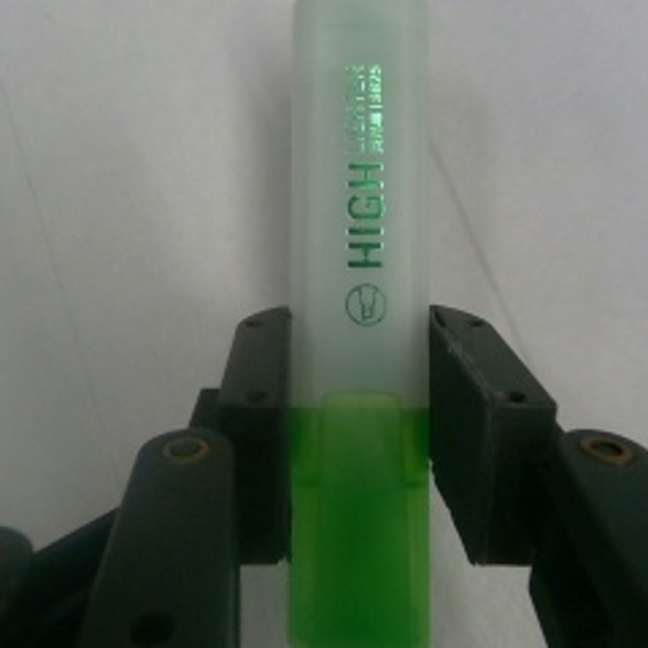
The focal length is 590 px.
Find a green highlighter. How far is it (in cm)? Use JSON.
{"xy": [357, 598], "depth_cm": 7.8}
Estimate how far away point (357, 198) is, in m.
0.086
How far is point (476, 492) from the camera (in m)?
0.075
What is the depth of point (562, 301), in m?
0.133
